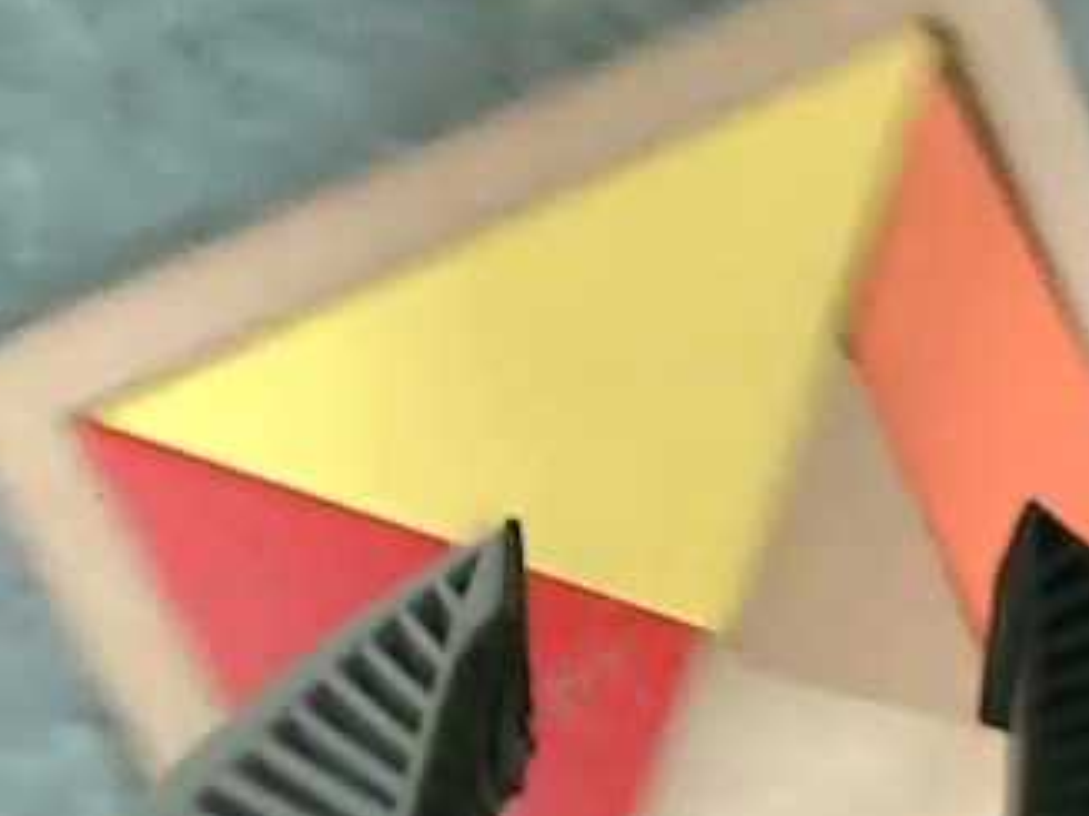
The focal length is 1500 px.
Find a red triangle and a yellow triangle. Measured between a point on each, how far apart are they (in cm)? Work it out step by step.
Red triangle: at (264, 567), depth ≈ 16.0 cm
Yellow triangle: at (597, 371), depth ≈ 16.2 cm
Offset in the image plane ≈ 4.1 cm
Depth offset = 16.2 − 16.0 = 0.2 cm
Distance = √(offset in the image plane² + depth offset²) = √(4.1² + 0.2²) = 4.1 cm
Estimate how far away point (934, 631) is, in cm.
16.9
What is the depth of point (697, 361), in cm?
16.3
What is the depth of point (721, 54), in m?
0.161
